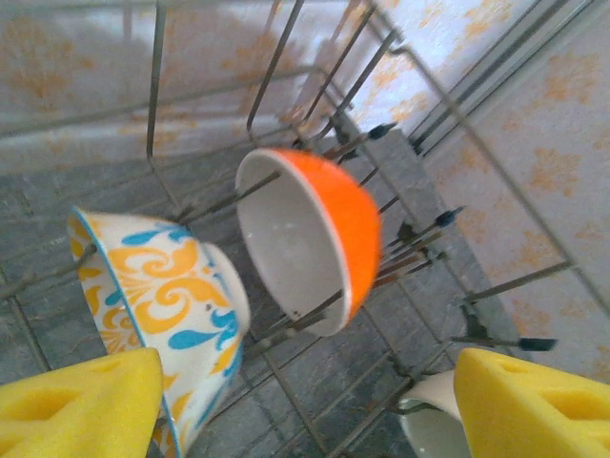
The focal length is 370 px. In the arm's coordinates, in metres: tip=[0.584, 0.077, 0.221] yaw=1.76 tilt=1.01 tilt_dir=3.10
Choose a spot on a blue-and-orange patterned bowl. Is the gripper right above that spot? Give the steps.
Blue-and-orange patterned bowl: at (162, 286)
Spot straight below the gripper: (208, 410)
Offset right in the image: about -0.040 m
Offset up in the image: about 0.032 m
Image right, in the arm's axes = (cos(yaw), sin(yaw)) = (cos(1.76), sin(1.76)) = (-0.188, 0.982)
Image up, in the arm's axes = (-sin(yaw), cos(yaw)) = (-0.982, -0.188)
Move = offset right * image right + offset up * image up = -0.040 * (-0.188, 0.982) + 0.032 * (-0.982, -0.188) = (-0.024, -0.045) m
Target = tip + move = (0.584, 0.077) + (-0.024, -0.045) = (0.560, 0.032) m
Length of the move = sqrt((-0.024)^2 + (-0.045)^2) = 0.051 m
Lined up (within 0.02 m)? 0.051 >= 0.02, so no
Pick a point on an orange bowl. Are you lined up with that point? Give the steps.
Orange bowl: at (329, 229)
Spot straight below the gripper: (208, 410)
Offset right in the image: about 0.027 m
Offset up in the image: about 0.069 m
Image right, in the arm's axes = (cos(yaw), sin(yaw)) = (cos(1.76), sin(1.76)) = (-0.188, 0.982)
Image up, in the arm's axes = (-sin(yaw), cos(yaw)) = (-0.982, -0.188)
Move = offset right * image right + offset up * image up = 0.027 * (-0.188, 0.982) + 0.069 * (-0.982, -0.188) = (-0.073, 0.014) m
Target = tip + move = (0.584, 0.077) + (-0.073, 0.014) = (0.511, 0.091) m
Length of the move = sqrt((-0.073)^2 + 0.014^2) = 0.074 m
Lined up (within 0.02 m)? 0.074 >= 0.02, so no
